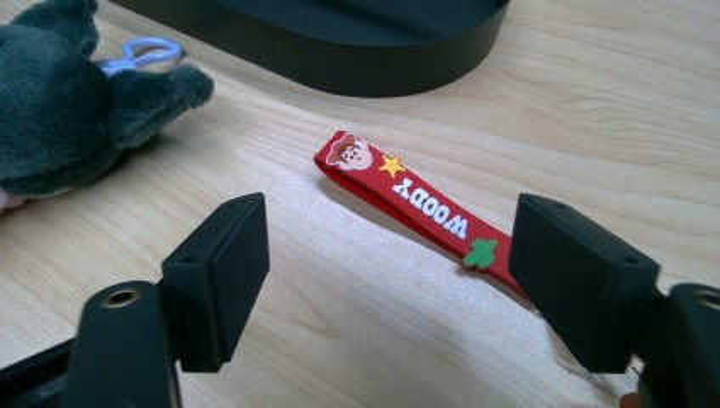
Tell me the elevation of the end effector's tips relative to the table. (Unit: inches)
1.2 in
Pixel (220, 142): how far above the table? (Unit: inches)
0.0 in
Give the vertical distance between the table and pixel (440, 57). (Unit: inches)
0.8 in
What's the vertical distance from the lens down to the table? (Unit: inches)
5.1 in
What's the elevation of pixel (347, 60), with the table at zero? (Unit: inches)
0.8 in
